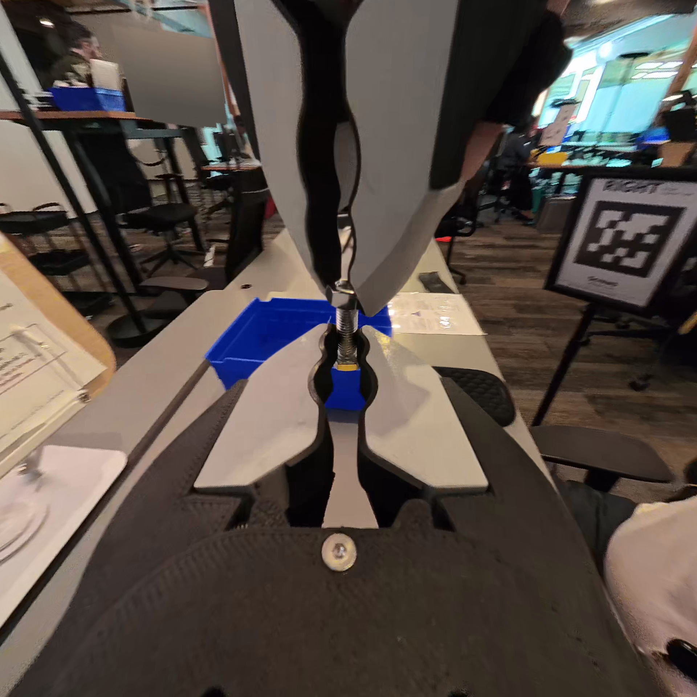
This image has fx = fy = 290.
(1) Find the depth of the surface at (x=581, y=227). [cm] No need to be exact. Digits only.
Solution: 73
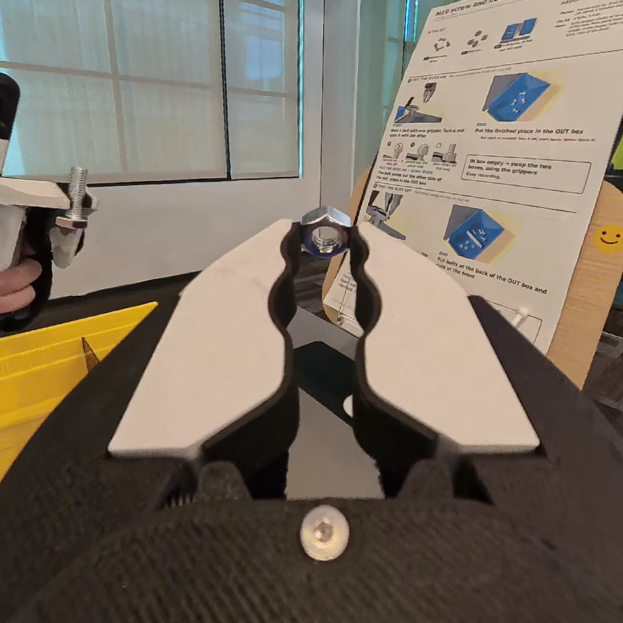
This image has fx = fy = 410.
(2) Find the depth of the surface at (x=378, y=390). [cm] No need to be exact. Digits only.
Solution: 8
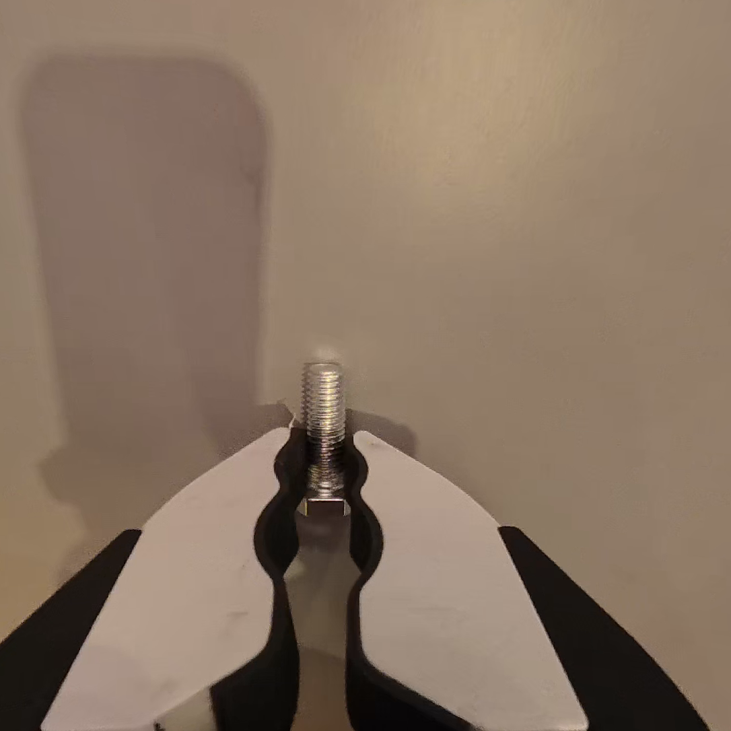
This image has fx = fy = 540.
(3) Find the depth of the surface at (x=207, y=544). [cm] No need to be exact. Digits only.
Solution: 9
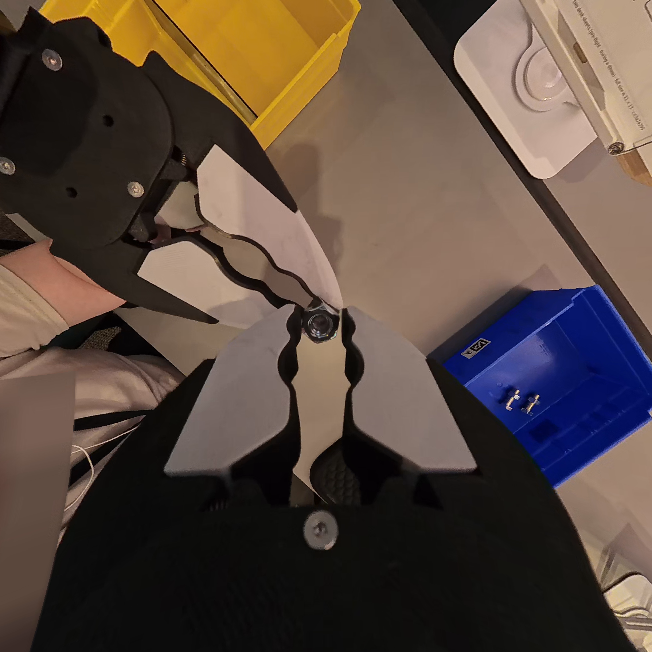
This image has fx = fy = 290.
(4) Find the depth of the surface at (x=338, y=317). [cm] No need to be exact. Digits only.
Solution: 13
